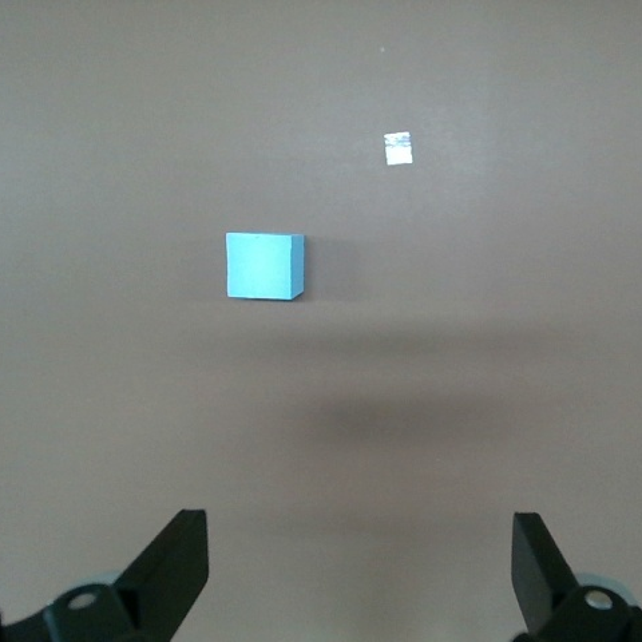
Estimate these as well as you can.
In this camera frame, the fingers aim at the small pale scrap at pixel (397, 149) once they move up.
The along-axis distance from the fingertips to the small pale scrap at pixel (397, 149) works out to 14.5 inches.
For the fingers to line up with the small pale scrap at pixel (397, 149), the hand should shift 0.5 inches right.
